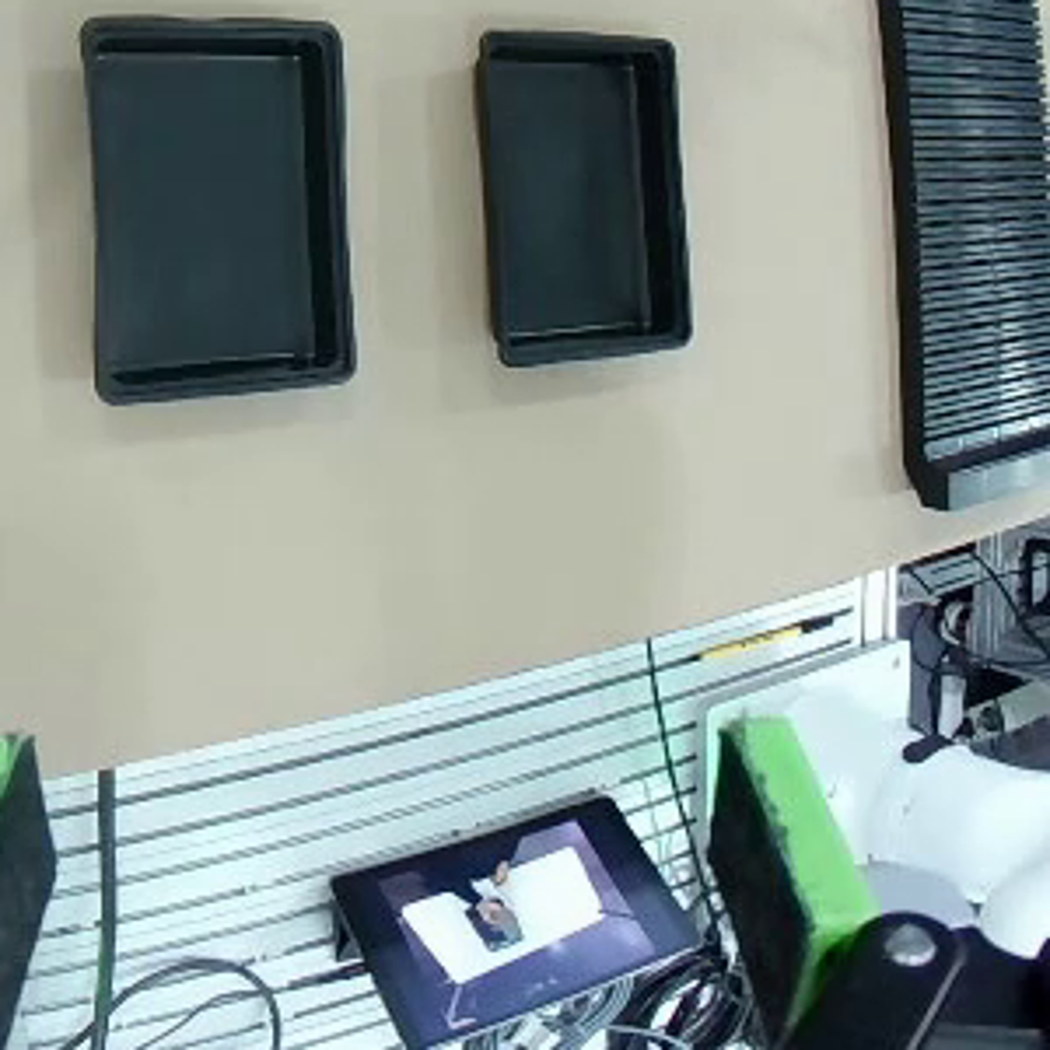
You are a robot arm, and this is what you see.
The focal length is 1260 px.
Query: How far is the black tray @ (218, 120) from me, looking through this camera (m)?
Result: Roughly 0.651 m
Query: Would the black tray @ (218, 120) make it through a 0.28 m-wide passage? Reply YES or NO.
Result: YES
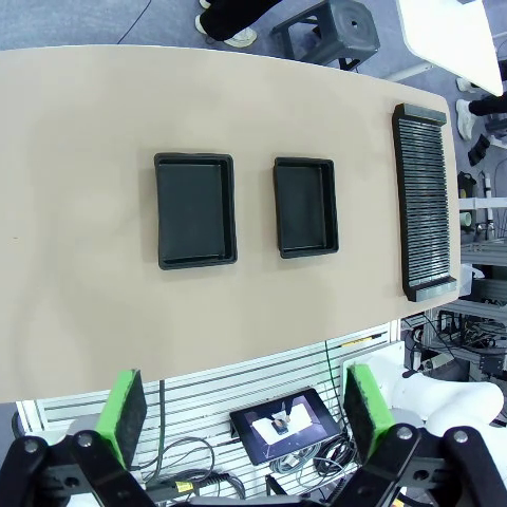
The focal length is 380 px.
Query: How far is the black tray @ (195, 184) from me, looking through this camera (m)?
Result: Roughly 0.651 m
